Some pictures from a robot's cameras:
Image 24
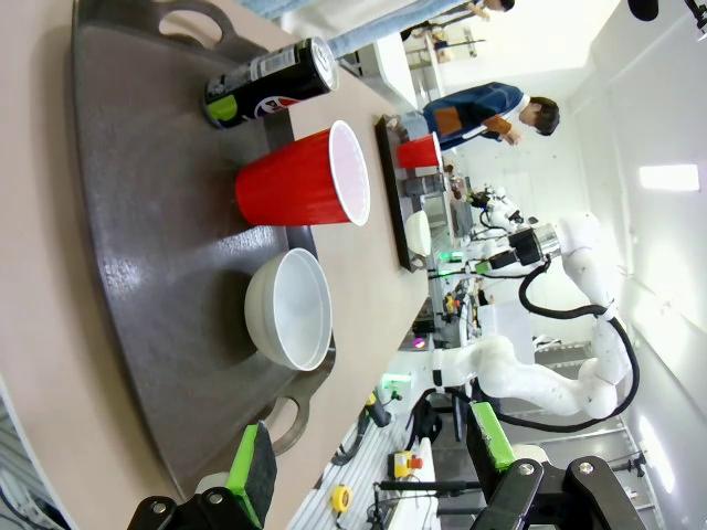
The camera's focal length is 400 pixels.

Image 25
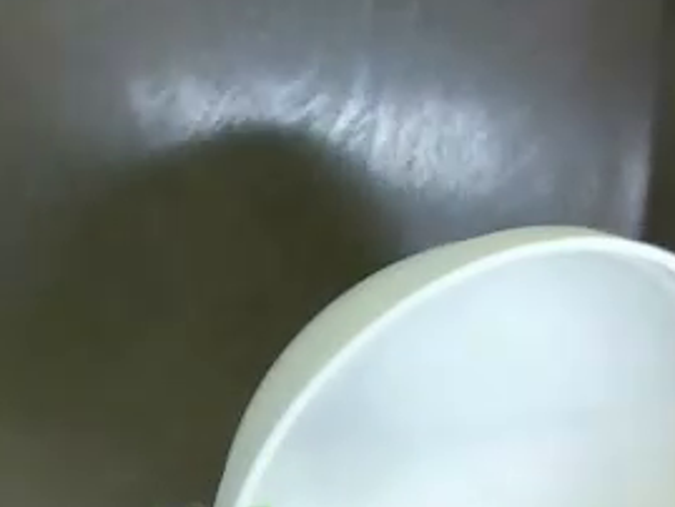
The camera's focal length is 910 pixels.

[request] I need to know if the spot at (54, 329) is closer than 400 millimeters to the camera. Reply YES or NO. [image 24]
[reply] YES
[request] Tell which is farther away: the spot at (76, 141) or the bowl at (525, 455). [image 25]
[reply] The spot at (76, 141)
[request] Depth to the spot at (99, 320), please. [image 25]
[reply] 223 millimeters
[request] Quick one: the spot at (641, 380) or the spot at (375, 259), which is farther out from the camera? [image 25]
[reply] The spot at (375, 259)
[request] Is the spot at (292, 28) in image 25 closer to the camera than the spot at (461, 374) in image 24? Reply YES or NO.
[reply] YES
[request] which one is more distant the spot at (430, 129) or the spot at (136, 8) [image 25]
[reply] The spot at (430, 129)
